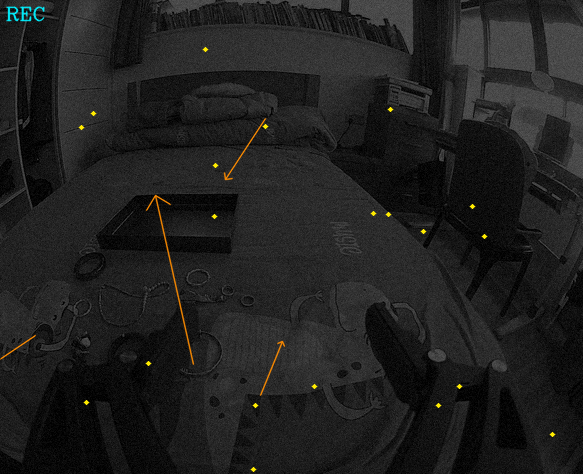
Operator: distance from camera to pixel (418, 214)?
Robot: Around 195.4 cm.
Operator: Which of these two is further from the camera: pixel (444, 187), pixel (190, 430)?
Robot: Pixel (444, 187).
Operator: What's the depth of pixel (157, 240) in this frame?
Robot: Around 42.1 cm.
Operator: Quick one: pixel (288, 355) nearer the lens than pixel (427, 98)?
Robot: Yes.
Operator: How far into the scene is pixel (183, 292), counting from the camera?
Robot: Around 35.3 cm.
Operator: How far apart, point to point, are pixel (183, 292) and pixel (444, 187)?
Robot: Around 183.8 cm.
